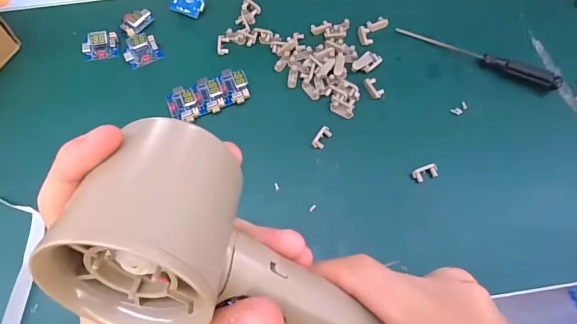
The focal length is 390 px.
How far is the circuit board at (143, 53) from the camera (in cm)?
34.0
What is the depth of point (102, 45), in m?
0.334
